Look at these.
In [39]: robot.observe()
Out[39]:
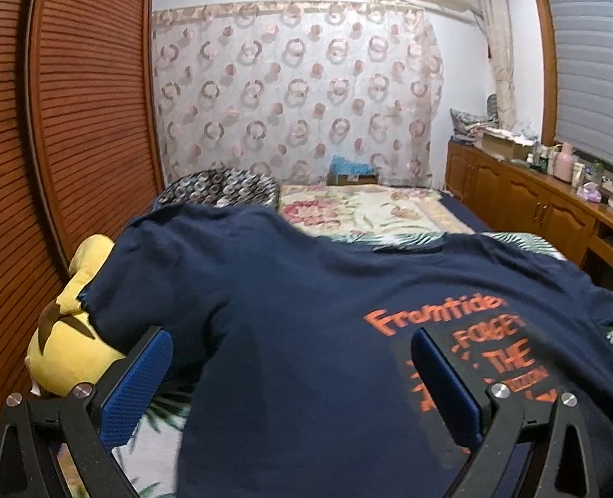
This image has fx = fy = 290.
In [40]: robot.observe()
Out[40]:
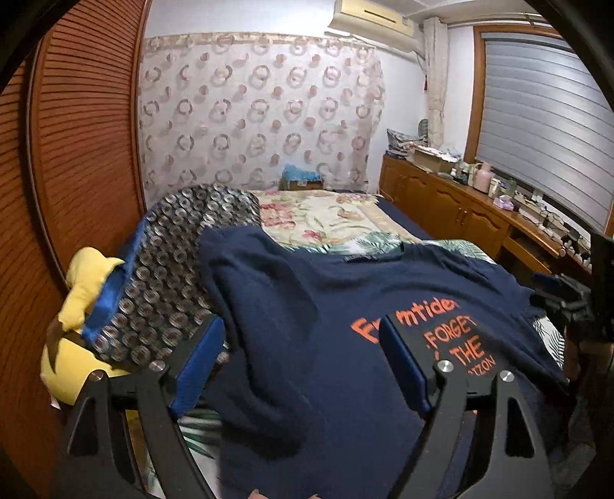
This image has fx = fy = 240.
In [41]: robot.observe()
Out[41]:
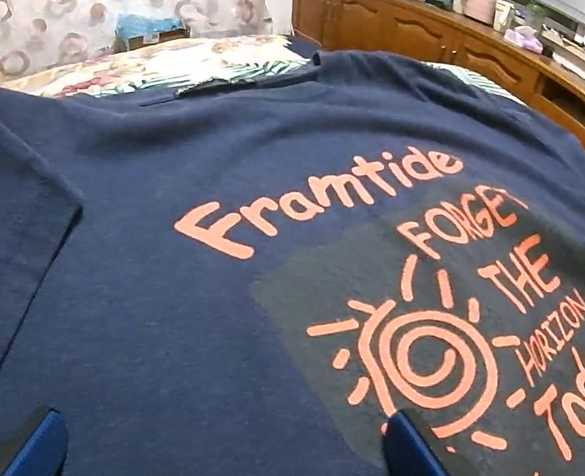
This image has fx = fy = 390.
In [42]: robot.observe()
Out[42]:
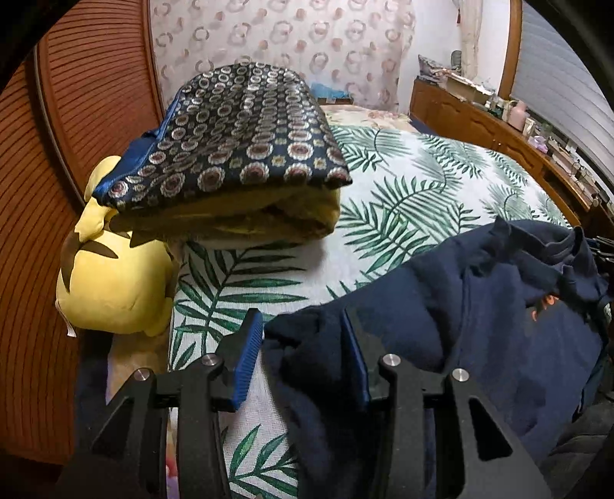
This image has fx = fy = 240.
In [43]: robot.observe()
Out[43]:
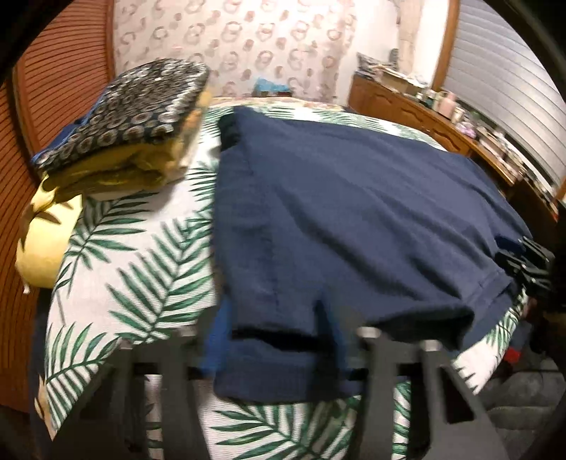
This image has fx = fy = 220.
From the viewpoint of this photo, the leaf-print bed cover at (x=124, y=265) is 13 cm away.
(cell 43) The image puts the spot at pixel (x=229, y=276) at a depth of 12 cm.
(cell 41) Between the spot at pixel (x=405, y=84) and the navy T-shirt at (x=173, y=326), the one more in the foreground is the navy T-shirt at (x=173, y=326).
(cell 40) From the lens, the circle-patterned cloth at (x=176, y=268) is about 24 cm away.
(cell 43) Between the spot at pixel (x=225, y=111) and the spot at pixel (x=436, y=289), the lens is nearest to the spot at pixel (x=436, y=289).
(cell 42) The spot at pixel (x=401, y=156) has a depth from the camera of 28 cm.
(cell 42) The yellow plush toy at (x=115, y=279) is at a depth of 28 cm.
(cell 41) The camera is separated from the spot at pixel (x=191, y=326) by 12 cm.
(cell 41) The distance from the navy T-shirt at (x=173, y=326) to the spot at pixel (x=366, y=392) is 7 cm.
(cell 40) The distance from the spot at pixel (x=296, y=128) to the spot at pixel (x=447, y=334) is 206 cm.
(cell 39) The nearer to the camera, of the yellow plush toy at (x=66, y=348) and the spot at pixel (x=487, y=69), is the yellow plush toy at (x=66, y=348).
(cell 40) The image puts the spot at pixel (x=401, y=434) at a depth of 16 cm.
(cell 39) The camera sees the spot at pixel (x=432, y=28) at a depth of 162 cm.
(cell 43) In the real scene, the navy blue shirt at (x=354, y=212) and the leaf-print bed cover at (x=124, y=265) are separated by 18 cm, point to point.
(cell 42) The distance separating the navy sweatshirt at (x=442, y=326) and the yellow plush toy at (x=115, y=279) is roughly 41 cm.
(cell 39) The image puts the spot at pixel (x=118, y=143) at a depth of 82 cm.
